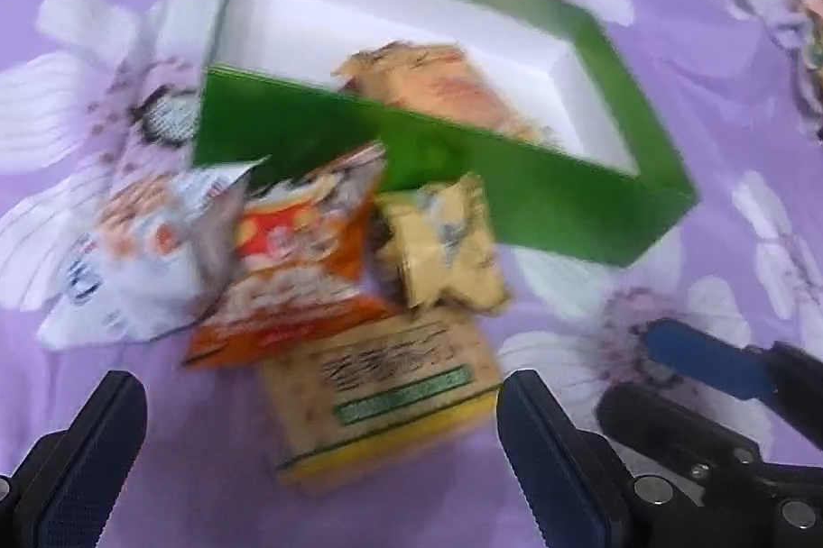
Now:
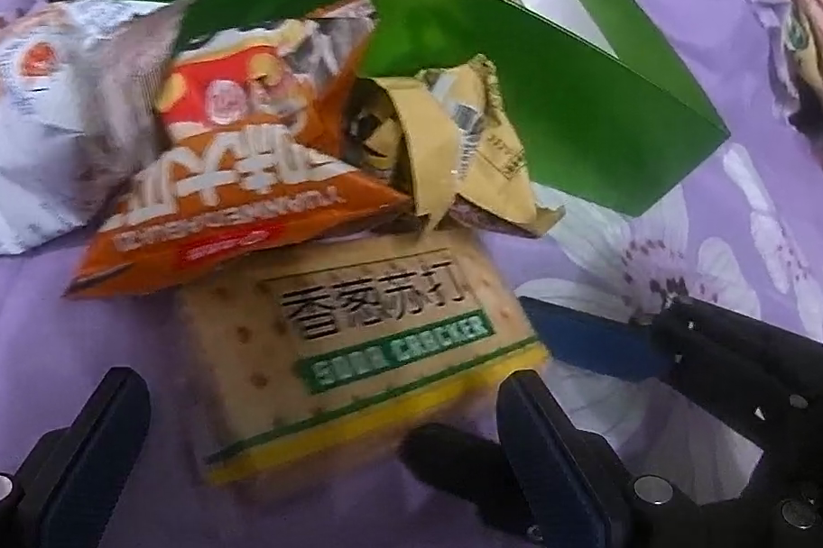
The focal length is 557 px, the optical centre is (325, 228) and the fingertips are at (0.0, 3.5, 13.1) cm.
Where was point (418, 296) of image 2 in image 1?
[418, 357]
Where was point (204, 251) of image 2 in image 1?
[271, 339]
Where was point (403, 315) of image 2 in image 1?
[407, 372]
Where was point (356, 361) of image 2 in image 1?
[374, 404]
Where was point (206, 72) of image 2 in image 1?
[266, 220]
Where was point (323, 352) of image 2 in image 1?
[352, 399]
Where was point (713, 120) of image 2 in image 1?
[684, 190]
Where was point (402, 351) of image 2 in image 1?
[406, 396]
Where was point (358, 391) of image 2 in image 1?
[376, 423]
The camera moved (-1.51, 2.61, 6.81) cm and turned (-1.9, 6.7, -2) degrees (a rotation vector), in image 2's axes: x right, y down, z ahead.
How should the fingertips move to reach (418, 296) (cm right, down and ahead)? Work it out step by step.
In image 1: (418, 357)
Lens distortion: small
Corrected for the turn = (418, 357) rotated by (1.9, -6.7, 2) degrees = (347, 338)
Disparity in x = 347 − 418 = -71 px
Pixels from centre = 347 − 325 = 22 px
Depth = (focal length × move right − pixels from centre × move ahead) ÷ disparity = (557 × (-1.51) − 22 × 6.81) ÷ (-71) = (-841.07 − 149.82) ÷ (-71) = -990.89 ÷ (-71) = 14.0 cm
Right of the camera = (x − centre x) × depth ÷ focal length = (418 − 325) × 14.0 ÷ 557 = 2.3 cm
Down from the camera = (y − centre y) × depth ÷ focal length = (296 − 228) × 14.0 ÷ 557 = 1.7 cm
From the fingertips = (right, down, depth) − fingertips = (2.3, 1.7, 14.0) − (0.0, 3.5, 13.1) = (2.3, -1.8, 0.9) cm
Is that point where the fingertips would close? maybe
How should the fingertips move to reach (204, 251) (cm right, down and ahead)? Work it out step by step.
In image 1: (271, 339)
Lens distortion: small
Corrected for the turn = (271, 339) rotated by (1.9, -6.7, 2) degrees = (201, 319)
Disparity in y = 319 − 251 = 68 px
Pixels from centre = 319 − 228 = 91 px
Depth = (focal length × move down − pixels from centre × move ahead) ÷ disparity = (557 × 2.61 − 91 × 6.81) ÷ 68 = (1453.77 − 619.71) ÷ 68 = 834.06 ÷ 68 = 12.3 cm
Right of the camera = (x − centre x) × depth ÷ focal length = (204 − 325) × 12.3 ÷ 557 = -2.7 cm
Down from the camera = (y − centre y) × depth ÷ focal length = (251 − 228) × 12.3 ÷ 557 = 0.5 cm
From the fingertips = (right, down, depth) − fingertips = (-2.7, 0.5, 12.3) − (0.0, 3.5, 13.1) = (-2.7, -3.0, -0.8) cm
Is that point where the fingertips would close? no
